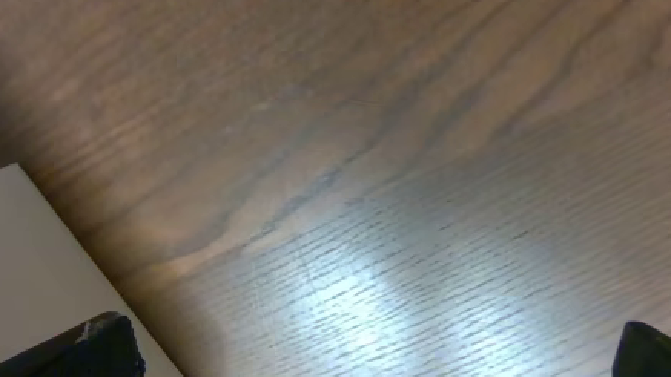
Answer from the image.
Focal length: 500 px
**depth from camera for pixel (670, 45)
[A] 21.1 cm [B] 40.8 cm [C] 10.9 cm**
A

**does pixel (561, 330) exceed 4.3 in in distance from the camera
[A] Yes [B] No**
A

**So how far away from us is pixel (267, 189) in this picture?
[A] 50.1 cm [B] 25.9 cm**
B

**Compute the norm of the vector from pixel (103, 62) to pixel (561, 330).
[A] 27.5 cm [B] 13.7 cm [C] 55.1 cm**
A

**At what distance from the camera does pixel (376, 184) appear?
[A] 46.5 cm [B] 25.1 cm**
B

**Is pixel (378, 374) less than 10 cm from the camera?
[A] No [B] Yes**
A

